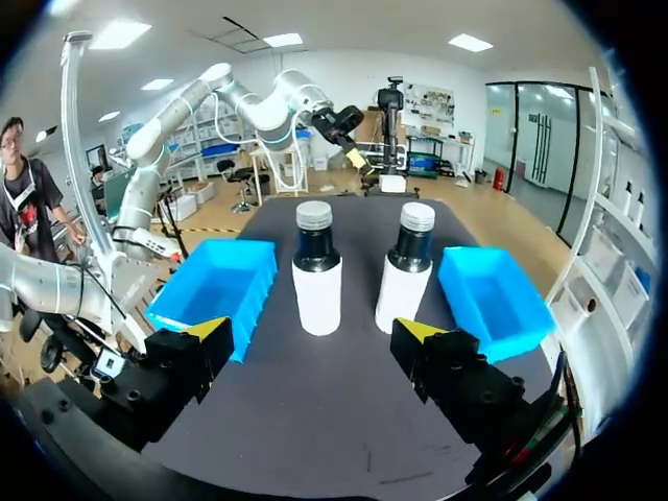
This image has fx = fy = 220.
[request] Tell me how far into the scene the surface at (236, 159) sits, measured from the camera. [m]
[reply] 3.79 meters.
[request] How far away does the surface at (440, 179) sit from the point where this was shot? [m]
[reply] 3.56 meters.
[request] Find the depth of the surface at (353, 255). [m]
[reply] 0.50 meters.
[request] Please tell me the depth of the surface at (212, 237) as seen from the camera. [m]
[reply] 2.07 meters.
